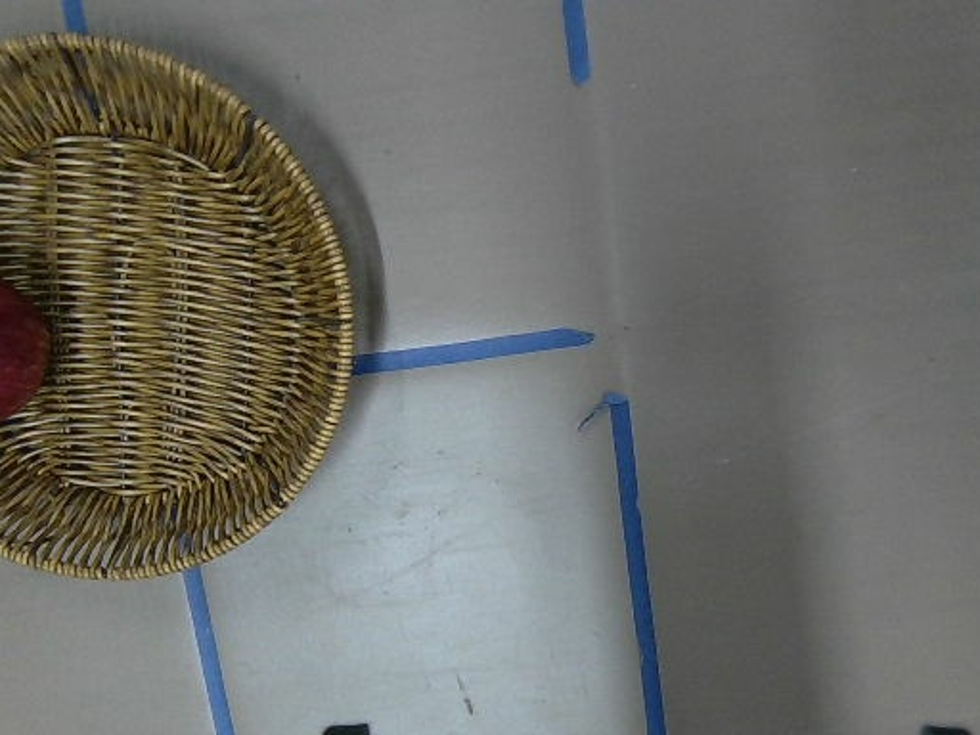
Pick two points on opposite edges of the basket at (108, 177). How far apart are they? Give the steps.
Physical size ≈ 24.3 cm
Opposite edges: (144, 50), (144, 577)
Size in pixels = 577 - 50 = 527 px
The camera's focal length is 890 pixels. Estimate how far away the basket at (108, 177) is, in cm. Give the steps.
Depth = focal length × physical size / size in pixels = 890 × 24.3 / 527 = 41.0 cm
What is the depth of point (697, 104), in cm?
43.0
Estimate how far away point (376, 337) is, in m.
0.455
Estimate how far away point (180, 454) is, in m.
0.461
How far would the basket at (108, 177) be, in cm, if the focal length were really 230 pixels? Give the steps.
Depth = focal length × physical size / size in pixels = 230 × 24.3 / 527 = 10.6 cm
